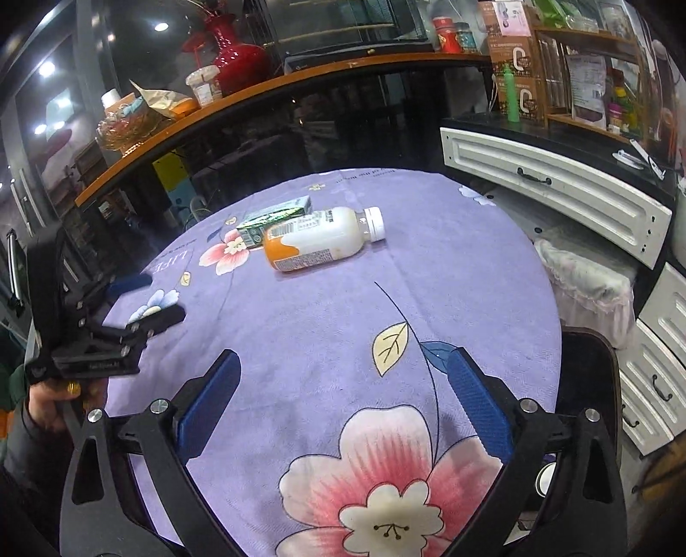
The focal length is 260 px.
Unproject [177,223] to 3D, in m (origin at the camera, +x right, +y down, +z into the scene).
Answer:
(-0.769, -0.249, 1.032)

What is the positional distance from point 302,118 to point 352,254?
2.552 meters

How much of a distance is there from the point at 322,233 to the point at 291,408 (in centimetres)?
17.9

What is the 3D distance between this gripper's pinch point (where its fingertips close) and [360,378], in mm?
77

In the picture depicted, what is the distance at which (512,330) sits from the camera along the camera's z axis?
180mm

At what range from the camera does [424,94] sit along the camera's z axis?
43.70 inches

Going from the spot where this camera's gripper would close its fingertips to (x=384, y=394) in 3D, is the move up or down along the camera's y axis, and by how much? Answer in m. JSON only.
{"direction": "down", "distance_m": 0.049}

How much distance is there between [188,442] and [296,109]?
9.523 feet

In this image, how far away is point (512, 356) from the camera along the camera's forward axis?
0.165m

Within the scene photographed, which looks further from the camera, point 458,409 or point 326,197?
point 326,197

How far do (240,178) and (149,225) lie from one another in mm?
782

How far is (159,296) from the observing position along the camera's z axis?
0.388 metres

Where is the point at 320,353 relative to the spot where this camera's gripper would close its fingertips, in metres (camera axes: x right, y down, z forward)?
(-0.021, 0.030, 0.091)

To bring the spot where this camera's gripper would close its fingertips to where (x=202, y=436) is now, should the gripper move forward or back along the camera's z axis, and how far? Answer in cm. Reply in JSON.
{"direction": "back", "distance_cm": 5.9}

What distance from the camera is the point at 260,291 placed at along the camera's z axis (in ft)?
1.026

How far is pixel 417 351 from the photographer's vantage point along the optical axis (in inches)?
7.72

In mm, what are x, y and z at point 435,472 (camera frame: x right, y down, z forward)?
(57, 121, 122)

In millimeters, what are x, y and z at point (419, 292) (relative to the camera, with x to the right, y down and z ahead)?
(72, 15, 243)

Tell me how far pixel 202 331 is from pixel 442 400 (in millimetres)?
272

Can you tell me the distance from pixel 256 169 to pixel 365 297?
164.2 cm

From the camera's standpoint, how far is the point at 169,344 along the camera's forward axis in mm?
281

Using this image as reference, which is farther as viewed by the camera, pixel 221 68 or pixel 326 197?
pixel 221 68

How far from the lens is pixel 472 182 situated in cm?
90.1

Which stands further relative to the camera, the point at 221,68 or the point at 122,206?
the point at 122,206

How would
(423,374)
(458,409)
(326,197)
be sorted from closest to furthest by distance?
1. (458,409)
2. (423,374)
3. (326,197)

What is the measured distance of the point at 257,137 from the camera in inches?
72.59

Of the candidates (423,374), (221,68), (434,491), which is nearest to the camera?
(434,491)
